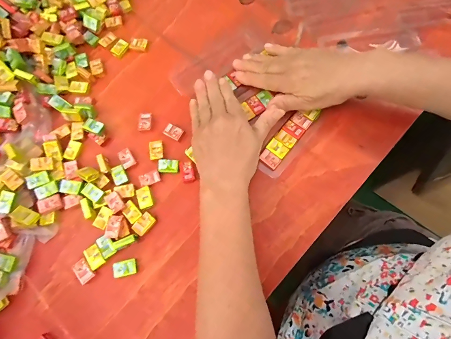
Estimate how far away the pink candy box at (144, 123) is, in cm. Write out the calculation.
Edge pixels: (145, 113), (145, 131)
Actual span ≈ 2.4 cm
Span in the image = 131 - 113 = 18 px
Focal length ≈ 280 px
Depth = focal length × actual span / span in the image = 280 × 2.4 / 18 = 37.3 cm
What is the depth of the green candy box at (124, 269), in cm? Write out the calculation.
Edge pixels: (112, 271), (137, 265)
Actual span ≈ 2.9 cm
Span in the image = √((137 - 112)² + (271 - 265)²) = 26 px
Depth = focal length × actual span / span in the image = 280 × 2.9 / 26 = 31.2 cm
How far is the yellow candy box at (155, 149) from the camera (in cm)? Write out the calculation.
Edge pixels: (156, 140), (156, 160)
Actual span ≈ 2.5 cm
Span in the image = 160 - 140 = 20 px
Depth = focal length × actual span / span in the image = 280 × 2.5 / 20 = 35.0 cm
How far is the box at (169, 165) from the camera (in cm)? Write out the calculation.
Edge pixels: (157, 166), (178, 166)
Actual span ≈ 2.7 cm
Span in the image = 178 - 157 = 21 px
Depth = focal length × actual span / span in the image = 280 × 2.7 / 21 = 36.0 cm
